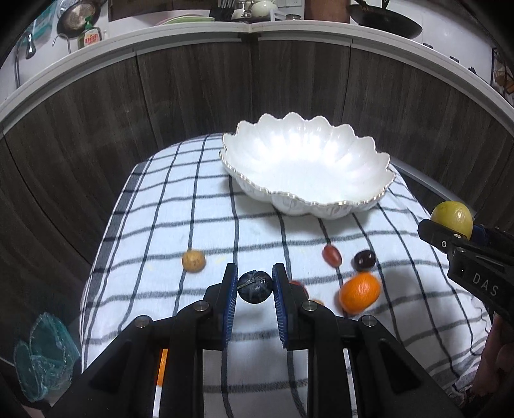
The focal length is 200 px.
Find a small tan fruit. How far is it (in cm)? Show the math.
Pixel: (193, 261)
Edges: (181, 261), (206, 261)
Apparent span = 206 − 181 = 25 px
Actual span ≈ 2.8 cm
Depth = focal length × actual span ÷ apparent span = 200 × 2.8 ÷ 25 = 22.4 cm
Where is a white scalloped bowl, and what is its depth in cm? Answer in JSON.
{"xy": [308, 174], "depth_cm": 33.7}
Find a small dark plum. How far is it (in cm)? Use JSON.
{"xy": [254, 286], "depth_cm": 11.1}
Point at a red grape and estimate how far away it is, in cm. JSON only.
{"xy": [331, 255], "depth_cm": 21.9}
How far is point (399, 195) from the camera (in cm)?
29.6
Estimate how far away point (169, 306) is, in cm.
18.9
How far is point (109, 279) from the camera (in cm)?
20.4
